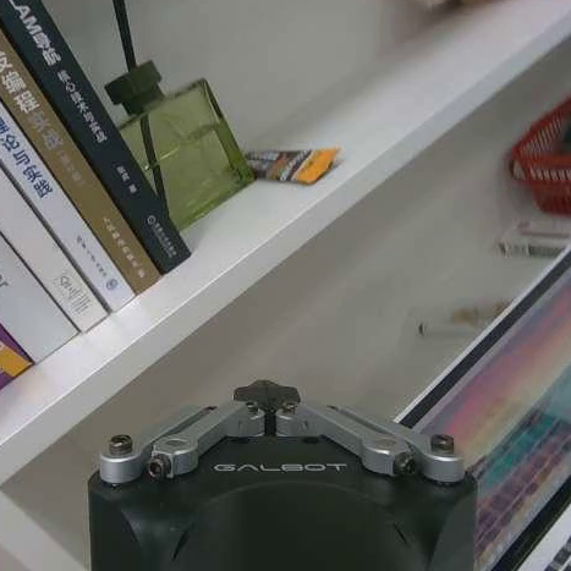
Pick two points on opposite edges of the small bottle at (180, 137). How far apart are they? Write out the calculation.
True span: about 11.2 cm
Edge pixels: (139, 66), (219, 202)
Span in the image = sqrt((219 - 139)^2 + (202 - 66)^2) = 158 px
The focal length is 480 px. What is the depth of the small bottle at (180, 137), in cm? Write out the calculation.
Distance from the camera = focal length * true span / span in the image = 480 * 11.2 / 158 = 34.0 cm
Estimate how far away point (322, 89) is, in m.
0.561
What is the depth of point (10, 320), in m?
0.269
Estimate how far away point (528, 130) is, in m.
0.768
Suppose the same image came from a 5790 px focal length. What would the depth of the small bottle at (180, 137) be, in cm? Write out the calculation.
Distance from the camera = focal length * true span / span in the image = 5790 * 11.2 / 158 = 410.4 cm
